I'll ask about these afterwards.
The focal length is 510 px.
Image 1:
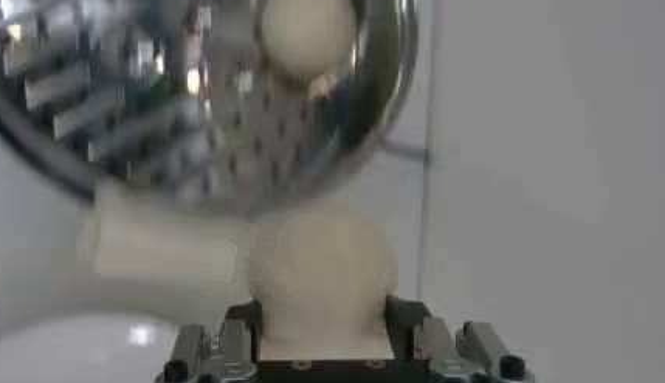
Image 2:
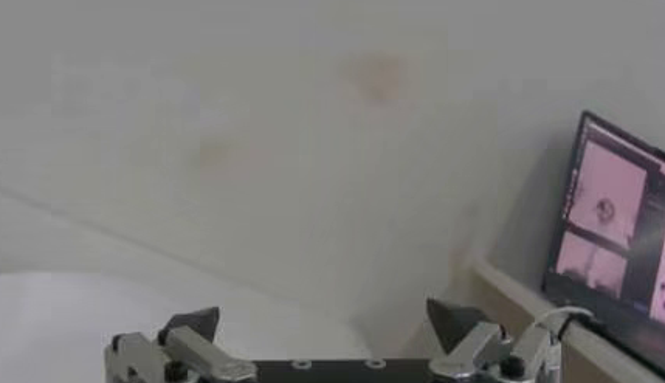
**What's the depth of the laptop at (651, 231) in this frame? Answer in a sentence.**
In this image, the depth of the laptop at (651, 231) is roughly 731 millimetres.

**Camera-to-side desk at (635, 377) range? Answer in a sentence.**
By my estimate, the side desk at (635, 377) is 439 millimetres from the camera.

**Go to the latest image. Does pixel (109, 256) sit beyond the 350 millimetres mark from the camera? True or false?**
True

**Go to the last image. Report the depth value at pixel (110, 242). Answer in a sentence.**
In camera coordinates, pixel (110, 242) has a depth of 601 millimetres.

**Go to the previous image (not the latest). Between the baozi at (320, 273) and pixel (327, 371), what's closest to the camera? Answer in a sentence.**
Checking the baozi at (320, 273) against pixel (327, 371), the one with less depth is pixel (327, 371).

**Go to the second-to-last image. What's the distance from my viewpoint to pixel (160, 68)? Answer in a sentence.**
The depth at pixel (160, 68) is 341 millimetres.

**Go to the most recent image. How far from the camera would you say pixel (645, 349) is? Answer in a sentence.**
The camera sees pixel (645, 349) at a depth of 528 millimetres.

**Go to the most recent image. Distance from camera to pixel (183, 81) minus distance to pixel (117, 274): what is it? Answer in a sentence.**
The range offset of pixel (183, 81) beyond pixel (117, 274) is 100 millimetres.

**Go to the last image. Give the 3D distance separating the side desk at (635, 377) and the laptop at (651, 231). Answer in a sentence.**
The Euclidean distance from the side desk at (635, 377) to the laptop at (651, 231) measures 362 millimetres.

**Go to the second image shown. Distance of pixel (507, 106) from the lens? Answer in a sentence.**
The distance between the camera and pixel (507, 106) comes out to 733 millimetres.

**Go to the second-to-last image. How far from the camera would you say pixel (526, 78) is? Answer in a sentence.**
Along the camera's viewing axis, pixel (526, 78) is 563 millimetres out.

